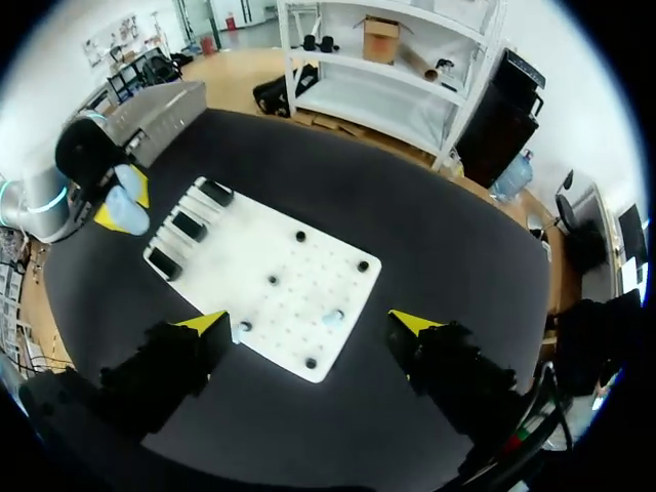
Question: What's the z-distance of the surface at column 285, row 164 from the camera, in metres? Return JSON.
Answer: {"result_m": 0.316}

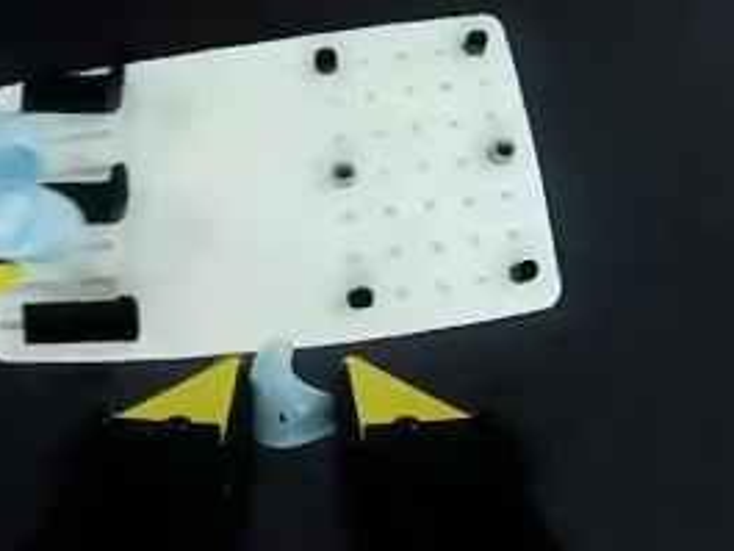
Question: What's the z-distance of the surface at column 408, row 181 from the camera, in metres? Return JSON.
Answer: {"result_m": 0.286}

